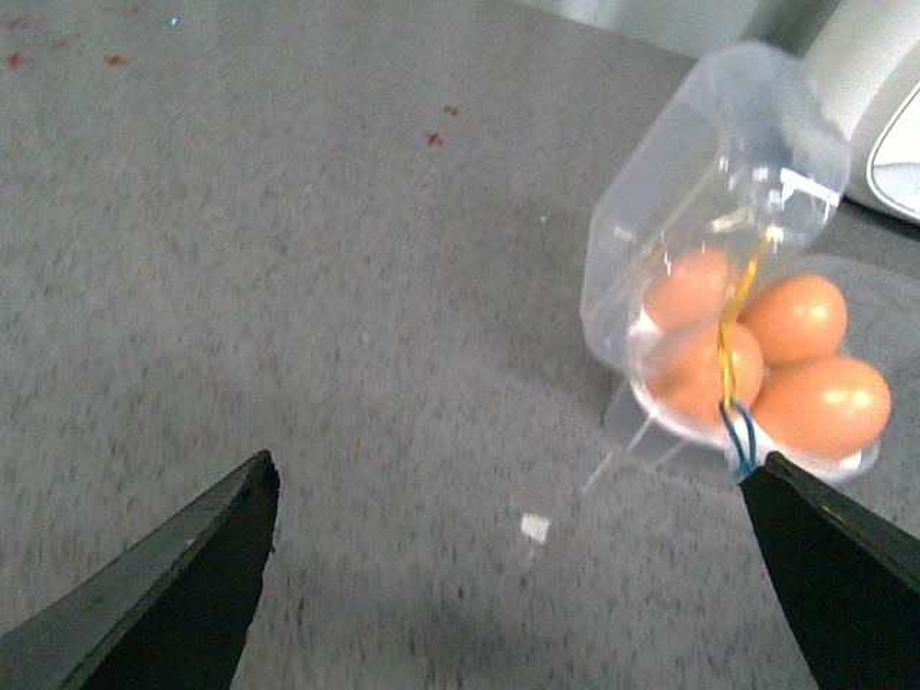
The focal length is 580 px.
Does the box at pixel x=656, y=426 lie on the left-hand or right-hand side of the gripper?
right
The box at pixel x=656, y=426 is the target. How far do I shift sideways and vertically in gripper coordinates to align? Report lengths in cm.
right 6.6 / down 6.3
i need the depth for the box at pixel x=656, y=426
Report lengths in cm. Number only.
21.7
